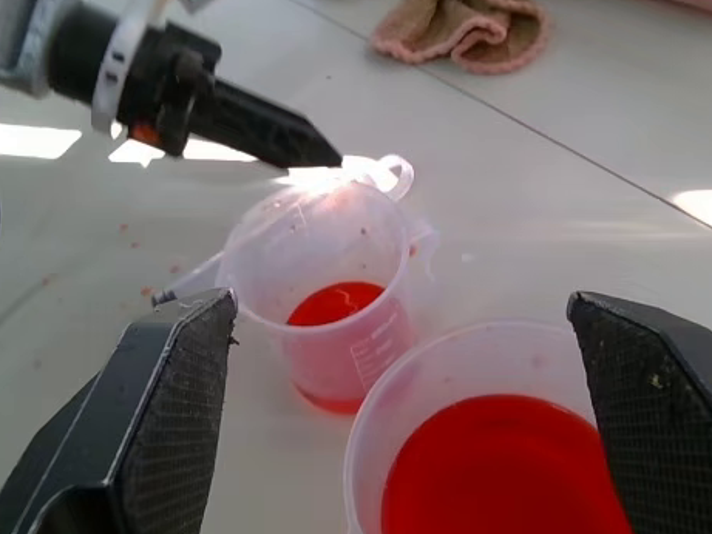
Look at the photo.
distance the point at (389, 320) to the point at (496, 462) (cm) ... 7
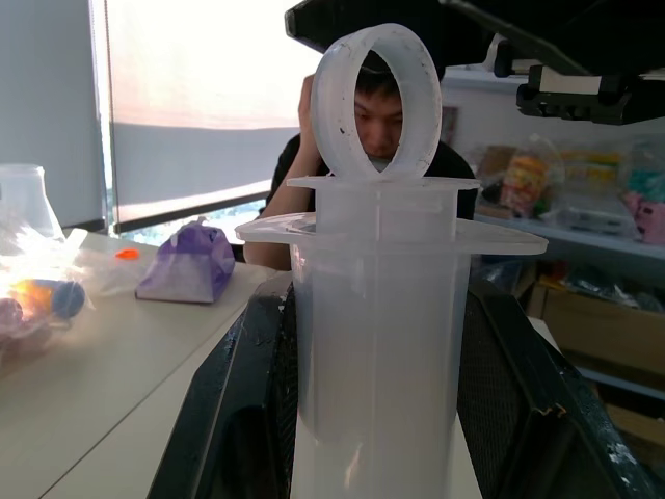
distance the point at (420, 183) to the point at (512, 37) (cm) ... 3
